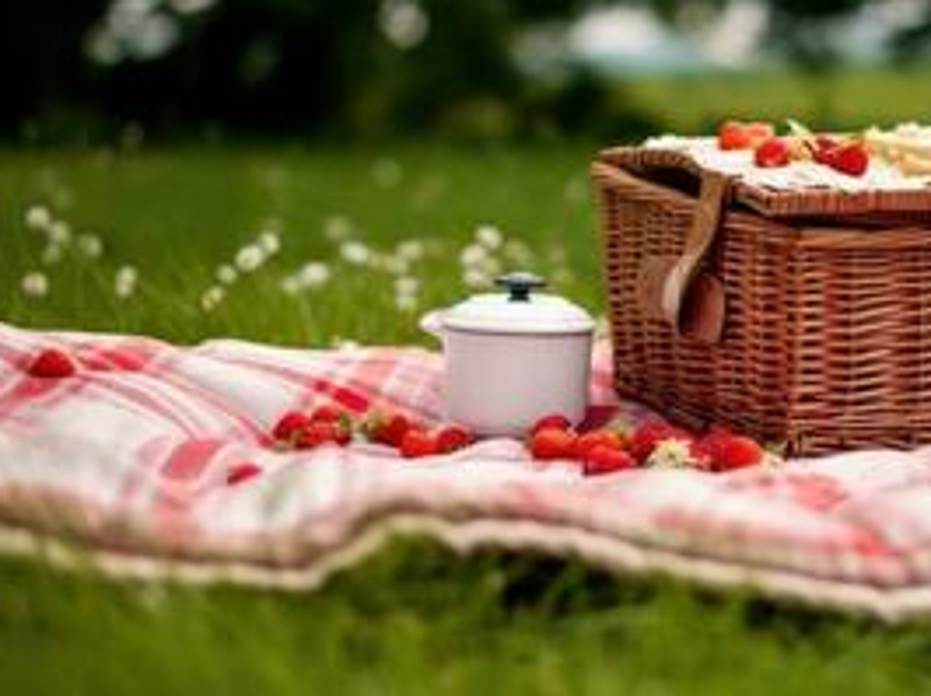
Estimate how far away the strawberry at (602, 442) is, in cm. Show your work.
Edge pixels: (574, 449), (622, 436)
True span ≈ 7.0 cm
Apparent span = √((622 − 574)² + (449 − 436)²) = 50 px
Focal length ≈ 2270 px
Distance = focal length × true span ÷ apparent span = 2270 × 7.0 ÷ 50 = 317.8 cm
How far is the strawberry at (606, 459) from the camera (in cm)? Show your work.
Edge pixels: (582, 465), (634, 456)
True span ≈ 7.0 cm
Apparent span = √((634 − 582)² + (465 − 456)²) = 53 px
Distance = focal length × true span ÷ apparent span = 2270 × 7.0 ÷ 53 = 299.8 cm
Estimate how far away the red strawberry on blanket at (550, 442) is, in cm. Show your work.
Edge pixels: (528, 443), (577, 442)
True span ≈ 7.0 cm
Apparent span = √((577 − 528)² + (443 − 442)²) = 49 px
Distance = focal length × true span ÷ apparent span = 2270 × 7.0 ÷ 49 = 324.3 cm
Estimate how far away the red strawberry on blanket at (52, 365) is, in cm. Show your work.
Edge pixels: (26, 366), (76, 366)
True span ≈ 7.4 cm
Apparent span = 76 − 26 = 50 px
Distance = focal length × true span ÷ apparent span = 2270 × 7.4 ÷ 50 = 336.0 cm
